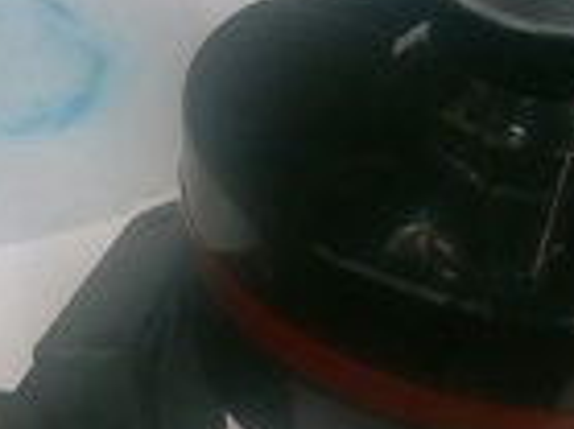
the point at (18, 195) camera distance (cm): 17.3
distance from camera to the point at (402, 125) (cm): 7.7
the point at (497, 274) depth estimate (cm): 6.6
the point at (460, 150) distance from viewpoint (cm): 7.4
